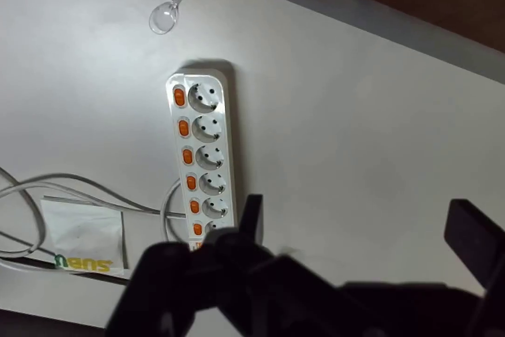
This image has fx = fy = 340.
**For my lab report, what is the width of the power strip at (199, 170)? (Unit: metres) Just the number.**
0.076

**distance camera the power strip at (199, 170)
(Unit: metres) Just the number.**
0.489

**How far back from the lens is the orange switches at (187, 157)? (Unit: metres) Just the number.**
0.478

